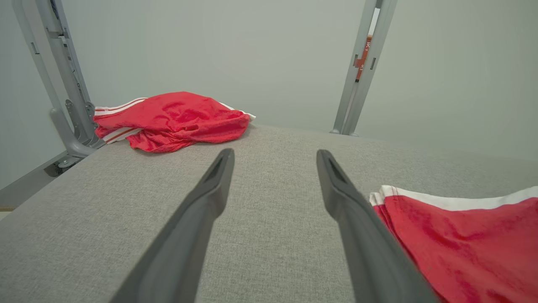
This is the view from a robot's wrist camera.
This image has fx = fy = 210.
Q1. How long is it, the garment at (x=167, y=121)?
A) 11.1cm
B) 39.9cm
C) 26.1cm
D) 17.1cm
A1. C

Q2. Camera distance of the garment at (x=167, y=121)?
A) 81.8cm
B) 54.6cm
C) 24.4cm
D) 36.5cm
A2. D

